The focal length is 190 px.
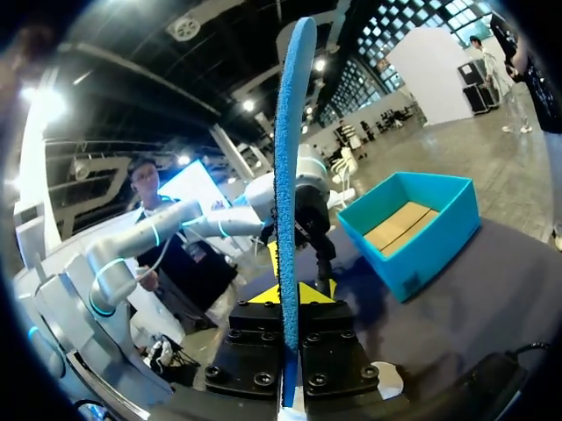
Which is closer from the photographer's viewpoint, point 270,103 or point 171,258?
point 171,258

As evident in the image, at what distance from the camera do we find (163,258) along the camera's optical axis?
28.88 inches

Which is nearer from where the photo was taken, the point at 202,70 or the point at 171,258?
the point at 171,258

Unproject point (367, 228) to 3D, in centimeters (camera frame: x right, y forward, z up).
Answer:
(28.3, 66.3, -4.9)

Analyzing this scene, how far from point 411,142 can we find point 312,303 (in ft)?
18.252

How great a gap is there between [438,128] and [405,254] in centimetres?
552.7

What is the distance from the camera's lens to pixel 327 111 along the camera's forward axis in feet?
22.574

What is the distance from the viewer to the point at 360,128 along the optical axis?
6.438m

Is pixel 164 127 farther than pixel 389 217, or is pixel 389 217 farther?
pixel 164 127

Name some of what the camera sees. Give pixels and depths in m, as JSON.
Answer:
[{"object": "insole", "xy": [289, 175], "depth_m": 0.064}]

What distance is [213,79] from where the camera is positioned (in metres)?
3.992

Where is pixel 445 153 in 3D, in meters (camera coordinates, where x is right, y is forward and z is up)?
(2.705, 2.301, 1.111)

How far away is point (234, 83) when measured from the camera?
15.200 ft

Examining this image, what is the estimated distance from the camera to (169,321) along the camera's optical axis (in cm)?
222.9

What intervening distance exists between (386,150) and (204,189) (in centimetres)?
518.9

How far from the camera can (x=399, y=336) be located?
0.260m

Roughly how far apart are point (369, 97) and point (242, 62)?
4.931m

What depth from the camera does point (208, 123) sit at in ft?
18.304
